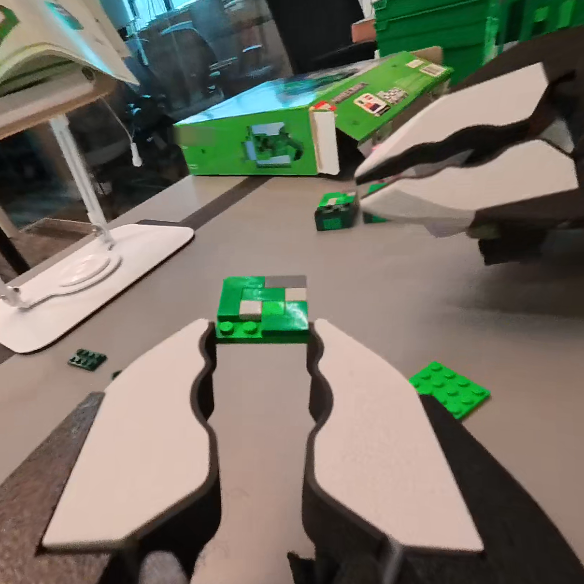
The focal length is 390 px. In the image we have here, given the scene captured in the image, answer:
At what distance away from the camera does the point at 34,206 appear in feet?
11.598

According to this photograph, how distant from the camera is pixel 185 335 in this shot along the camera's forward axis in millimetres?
112

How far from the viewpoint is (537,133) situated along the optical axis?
0.751ft

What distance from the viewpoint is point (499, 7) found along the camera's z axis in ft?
1.133

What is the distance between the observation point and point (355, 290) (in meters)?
0.292

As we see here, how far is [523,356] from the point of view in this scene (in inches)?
8.22

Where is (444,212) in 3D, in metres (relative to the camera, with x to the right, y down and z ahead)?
(0.072, -0.034, 0.206)

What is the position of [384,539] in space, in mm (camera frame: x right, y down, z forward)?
(15, 41, 59)

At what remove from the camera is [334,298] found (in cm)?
28.9

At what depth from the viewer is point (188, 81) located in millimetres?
3482

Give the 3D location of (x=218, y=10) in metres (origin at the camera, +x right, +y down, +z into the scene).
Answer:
(-0.692, -2.383, 3.814)

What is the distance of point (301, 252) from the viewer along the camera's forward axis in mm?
358
